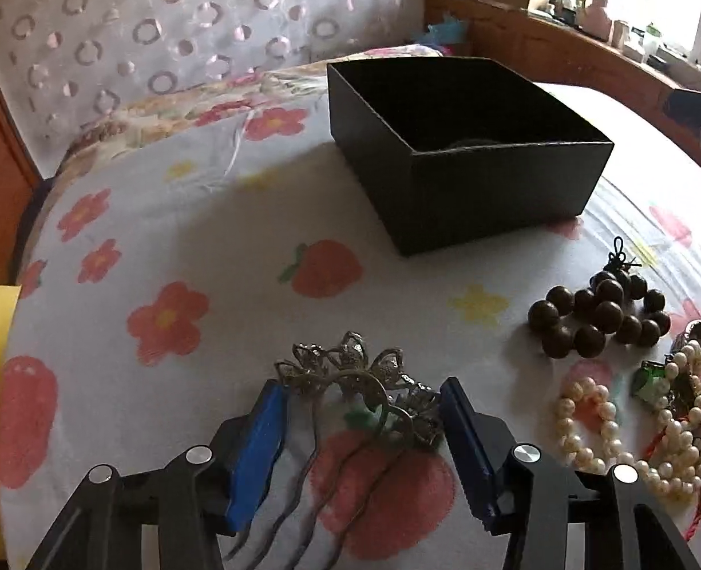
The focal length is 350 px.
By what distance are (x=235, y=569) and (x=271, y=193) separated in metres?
0.188

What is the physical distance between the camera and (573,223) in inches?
7.06

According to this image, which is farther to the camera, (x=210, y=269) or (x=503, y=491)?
(x=210, y=269)

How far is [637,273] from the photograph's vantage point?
0.511ft

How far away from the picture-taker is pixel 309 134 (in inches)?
9.58

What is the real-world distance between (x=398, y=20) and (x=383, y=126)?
2.160 m

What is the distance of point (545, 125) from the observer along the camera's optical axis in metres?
0.184

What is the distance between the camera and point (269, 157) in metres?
0.227

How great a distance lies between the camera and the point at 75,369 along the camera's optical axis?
133 millimetres

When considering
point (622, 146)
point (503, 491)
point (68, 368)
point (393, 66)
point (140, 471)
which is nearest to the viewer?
point (503, 491)

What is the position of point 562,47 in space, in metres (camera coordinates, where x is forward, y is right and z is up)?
(1.031, 0.879, 1.020)

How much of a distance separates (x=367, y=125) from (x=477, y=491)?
153 mm

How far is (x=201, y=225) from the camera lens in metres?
0.187

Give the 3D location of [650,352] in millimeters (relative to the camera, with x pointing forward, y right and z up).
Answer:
(125, 149, -32)

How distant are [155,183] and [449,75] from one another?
0.731 ft

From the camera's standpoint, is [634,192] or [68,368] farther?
[634,192]

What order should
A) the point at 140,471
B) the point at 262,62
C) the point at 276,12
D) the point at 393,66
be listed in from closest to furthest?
the point at 140,471 < the point at 393,66 < the point at 276,12 < the point at 262,62

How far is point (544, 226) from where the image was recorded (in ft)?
0.583

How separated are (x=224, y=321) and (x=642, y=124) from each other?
0.512 m

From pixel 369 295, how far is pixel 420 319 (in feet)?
0.082

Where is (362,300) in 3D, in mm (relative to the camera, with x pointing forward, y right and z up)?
(151, 5, -7)

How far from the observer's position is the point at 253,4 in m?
1.340

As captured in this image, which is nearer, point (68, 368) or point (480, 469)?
point (480, 469)
